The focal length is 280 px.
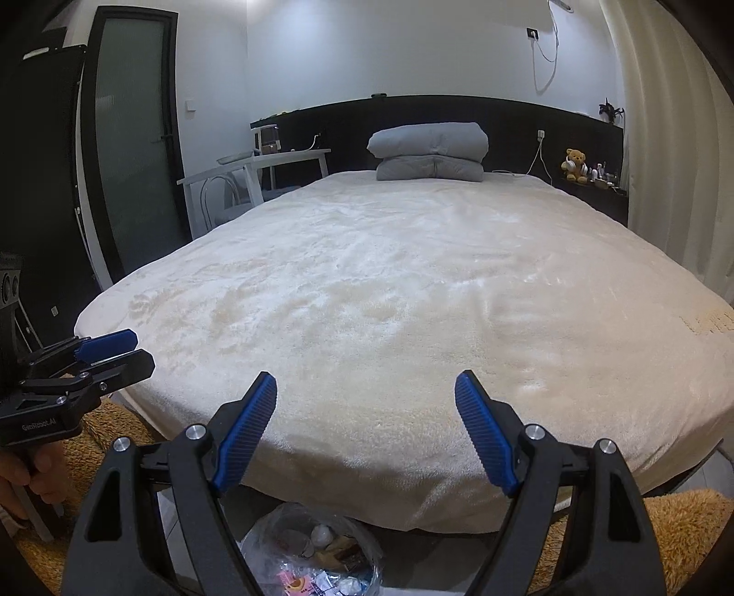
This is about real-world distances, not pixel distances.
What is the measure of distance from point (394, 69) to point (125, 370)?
225.4 cm

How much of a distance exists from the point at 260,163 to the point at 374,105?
1.040 metres

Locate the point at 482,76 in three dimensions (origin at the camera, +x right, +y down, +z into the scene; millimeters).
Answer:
(846, -1614, 1367)

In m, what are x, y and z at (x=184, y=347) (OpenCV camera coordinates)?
(-0.229, 0.055, 0.304)

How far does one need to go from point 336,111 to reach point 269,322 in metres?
2.038

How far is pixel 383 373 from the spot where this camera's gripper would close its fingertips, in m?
0.124

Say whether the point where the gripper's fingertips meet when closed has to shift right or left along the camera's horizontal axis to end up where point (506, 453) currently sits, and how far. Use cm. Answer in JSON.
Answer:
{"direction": "right", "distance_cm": 4.1}

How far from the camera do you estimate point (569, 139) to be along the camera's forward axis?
1361mm

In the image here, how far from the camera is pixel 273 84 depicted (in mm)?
1721

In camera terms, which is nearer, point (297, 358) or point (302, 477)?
point (302, 477)

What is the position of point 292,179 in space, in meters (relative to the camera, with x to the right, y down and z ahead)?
(-0.574, -1.012, 2.074)

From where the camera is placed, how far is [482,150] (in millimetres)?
1284

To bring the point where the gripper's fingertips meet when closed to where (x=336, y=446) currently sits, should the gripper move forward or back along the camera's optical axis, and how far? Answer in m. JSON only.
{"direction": "forward", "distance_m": 0.082}

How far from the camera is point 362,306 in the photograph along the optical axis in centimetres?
32.0

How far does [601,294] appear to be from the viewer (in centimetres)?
28.6

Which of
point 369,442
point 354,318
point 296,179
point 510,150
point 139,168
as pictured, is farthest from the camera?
point 296,179

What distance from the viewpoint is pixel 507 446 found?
0.069 m

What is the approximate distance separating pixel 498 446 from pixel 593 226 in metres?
0.812

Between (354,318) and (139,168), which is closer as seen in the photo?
(354,318)

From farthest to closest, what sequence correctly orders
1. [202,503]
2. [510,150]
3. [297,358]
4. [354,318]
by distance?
[510,150], [354,318], [297,358], [202,503]

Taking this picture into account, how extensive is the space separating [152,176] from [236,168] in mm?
624

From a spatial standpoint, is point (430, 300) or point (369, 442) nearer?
point (369, 442)

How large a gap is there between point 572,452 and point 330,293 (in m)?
0.317

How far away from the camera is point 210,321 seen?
1.086 feet

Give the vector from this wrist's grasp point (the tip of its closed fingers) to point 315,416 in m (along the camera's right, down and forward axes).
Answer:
(-0.043, 0.061, 0.099)

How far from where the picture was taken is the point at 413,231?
1.755 ft

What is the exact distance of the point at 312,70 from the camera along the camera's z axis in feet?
5.292
